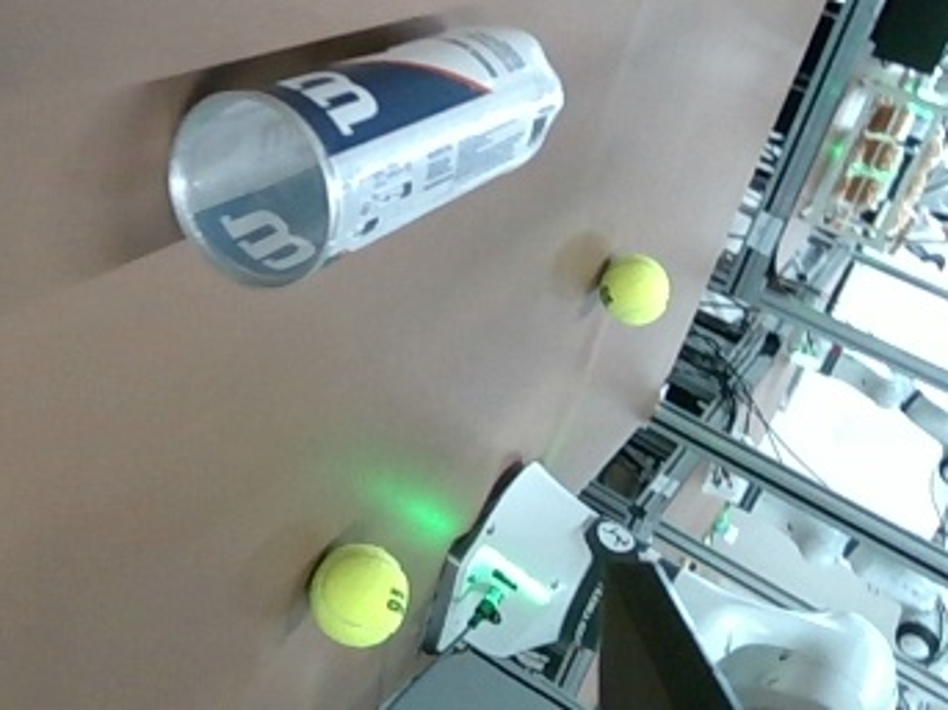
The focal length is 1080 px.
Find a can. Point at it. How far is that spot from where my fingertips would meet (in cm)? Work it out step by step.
Where the fingertips would meet: at (286, 618), depth ≈ 16.4 cm
Can: at (299, 172), depth ≈ 39.6 cm
Ahead = object depth − fingertip depth = 39.6 − 16.4 = 23.2 cm
Right of the fingertips ≈ -1.0 cm
Down from the fingertips ≈ -7.7 cm
Total distance = √(ahead² + right² + down²) = √(23.2² + (-1.0)² + (-7.7)²) = 24.5 cm
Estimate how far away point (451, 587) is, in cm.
102.2
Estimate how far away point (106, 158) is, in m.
0.378
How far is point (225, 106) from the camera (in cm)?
40.6
